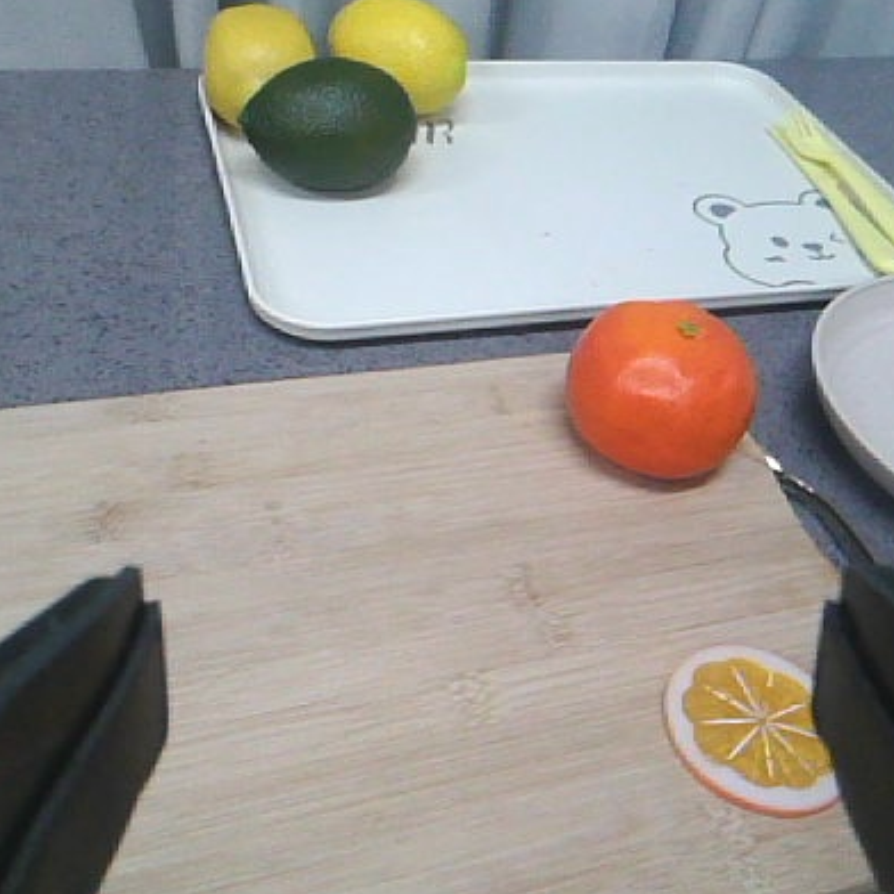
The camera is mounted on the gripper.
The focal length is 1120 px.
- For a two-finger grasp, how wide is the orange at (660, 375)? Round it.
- Approximately 3 in
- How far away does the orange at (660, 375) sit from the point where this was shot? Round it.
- Approximately 16 in
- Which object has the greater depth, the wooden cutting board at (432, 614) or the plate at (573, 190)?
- The plate
